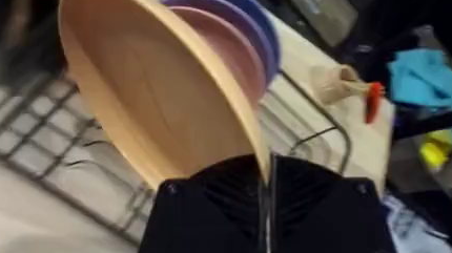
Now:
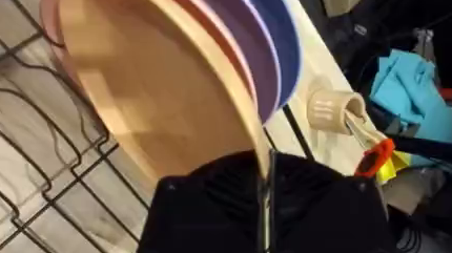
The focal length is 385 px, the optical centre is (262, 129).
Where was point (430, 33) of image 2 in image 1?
[428, 27]
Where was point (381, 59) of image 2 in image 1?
[390, 64]
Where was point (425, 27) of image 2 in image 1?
[418, 23]
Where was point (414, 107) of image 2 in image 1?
[438, 92]
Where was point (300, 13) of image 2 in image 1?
[283, 27]
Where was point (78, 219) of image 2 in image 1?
hidden
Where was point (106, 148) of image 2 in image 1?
hidden
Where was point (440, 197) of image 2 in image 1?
out of view
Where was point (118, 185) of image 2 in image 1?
hidden
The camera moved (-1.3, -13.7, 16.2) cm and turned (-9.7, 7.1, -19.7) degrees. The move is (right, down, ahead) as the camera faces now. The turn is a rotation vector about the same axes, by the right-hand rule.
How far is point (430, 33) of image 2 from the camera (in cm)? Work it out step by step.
Same point in image 1: (428, 27)
Lens distortion: small
With the camera's turn undone = (428, 27) rotated by (9.7, -7.1, 19.7) degrees = (416, 17)
Disparity in y = 17 − 33 = -16 px
Pixels from centre = 17 − 129 = -112 px
Depth = (focal length × move down − pixels from centre × move ahead) / disparity = (385 × (-13.7) − (-112) × 16.2) / (-16) = (-5274.5 − (-1814.4)) / (-16) = -3460.1 / (-16) = 216.3 cm
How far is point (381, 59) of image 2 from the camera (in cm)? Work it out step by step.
Same point in image 1: (390, 64)
Lens distortion: small
With the camera's turn undone = (390, 64) rotated by (9.7, -7.1, 19.7) degrees = (368, 39)
Disparity in y = 39 − 59 = -20 px
Pixels from centre = 39 − 129 = -90 px
Depth = (focal length × move down − pixels from centre × move ahead) / disparity = (385 × (-13.7) − (-90) × 16.2) / (-20) = (-5274.5 − (-1458)) / (-20) = -3816.5 / (-20) = 190.8 cm
